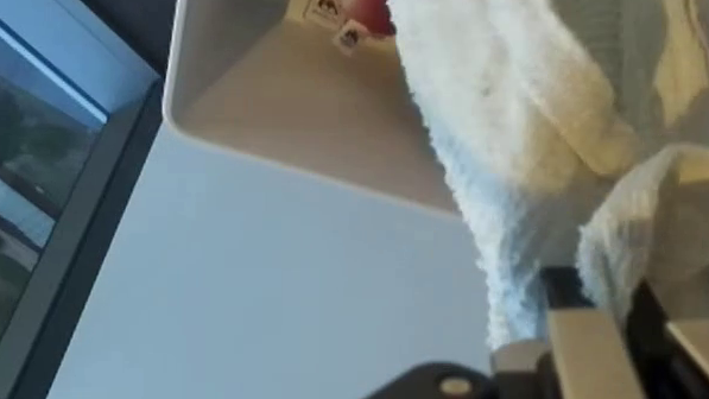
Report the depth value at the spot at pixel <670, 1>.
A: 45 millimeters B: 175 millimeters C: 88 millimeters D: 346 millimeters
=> B
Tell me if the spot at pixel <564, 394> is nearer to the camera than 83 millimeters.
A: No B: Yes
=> A
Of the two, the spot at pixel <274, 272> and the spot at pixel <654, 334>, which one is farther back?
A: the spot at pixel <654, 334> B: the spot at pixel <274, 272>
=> B
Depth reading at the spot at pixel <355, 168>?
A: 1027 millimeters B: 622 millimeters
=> B
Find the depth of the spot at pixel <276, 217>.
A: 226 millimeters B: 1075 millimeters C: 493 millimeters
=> B
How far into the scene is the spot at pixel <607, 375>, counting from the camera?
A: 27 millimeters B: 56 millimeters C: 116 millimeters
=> C
